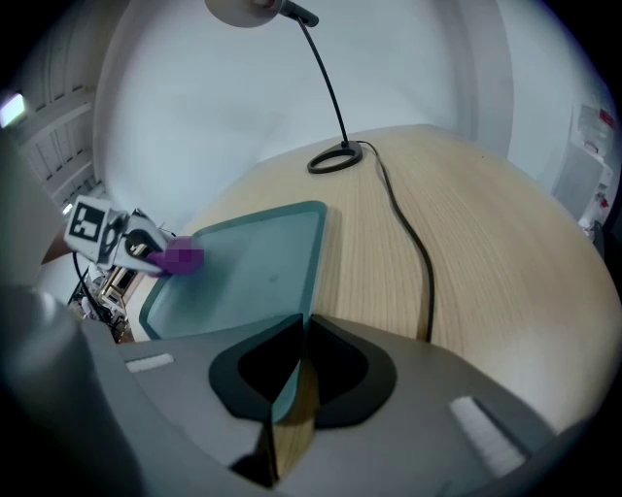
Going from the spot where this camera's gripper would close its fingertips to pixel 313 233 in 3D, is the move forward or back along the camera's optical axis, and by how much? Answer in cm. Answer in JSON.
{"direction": "forward", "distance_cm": 6.2}

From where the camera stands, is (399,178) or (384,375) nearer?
(384,375)

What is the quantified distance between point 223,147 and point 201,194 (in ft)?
1.574

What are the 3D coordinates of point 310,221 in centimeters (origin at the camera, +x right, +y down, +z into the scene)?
(-0.1, -3.2, 18.5)

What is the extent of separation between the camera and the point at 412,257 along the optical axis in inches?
4.26

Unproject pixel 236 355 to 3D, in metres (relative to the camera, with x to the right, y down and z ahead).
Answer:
(-0.033, 0.048, 0.052)

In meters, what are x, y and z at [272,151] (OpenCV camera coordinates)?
(-0.216, -0.528, 0.718)

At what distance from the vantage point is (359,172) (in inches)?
10.01

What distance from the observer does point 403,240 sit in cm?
12.3

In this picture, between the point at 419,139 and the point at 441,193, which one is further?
the point at 419,139

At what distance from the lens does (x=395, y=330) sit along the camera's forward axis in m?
0.079

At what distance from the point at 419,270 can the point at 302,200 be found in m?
0.202

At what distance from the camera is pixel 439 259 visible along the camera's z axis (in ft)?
0.317

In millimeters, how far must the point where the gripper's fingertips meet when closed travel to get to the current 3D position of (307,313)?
18

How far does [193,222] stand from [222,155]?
589mm

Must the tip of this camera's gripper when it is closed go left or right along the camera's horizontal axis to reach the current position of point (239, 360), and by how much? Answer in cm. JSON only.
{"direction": "left", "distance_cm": 2.4}

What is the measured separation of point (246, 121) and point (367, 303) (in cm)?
95.4

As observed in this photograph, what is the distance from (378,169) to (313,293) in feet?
0.815

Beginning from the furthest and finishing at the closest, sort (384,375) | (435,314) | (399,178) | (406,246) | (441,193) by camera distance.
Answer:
(399,178), (441,193), (406,246), (435,314), (384,375)

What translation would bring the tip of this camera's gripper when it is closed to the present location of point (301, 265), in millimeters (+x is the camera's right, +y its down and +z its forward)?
(-3, -34, 40)

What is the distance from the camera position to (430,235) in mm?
115

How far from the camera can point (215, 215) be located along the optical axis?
1.275 feet

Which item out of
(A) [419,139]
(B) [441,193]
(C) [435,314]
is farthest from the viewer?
(A) [419,139]

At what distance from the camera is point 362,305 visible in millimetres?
99

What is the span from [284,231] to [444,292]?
0.582ft

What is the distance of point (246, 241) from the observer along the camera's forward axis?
0.668 feet
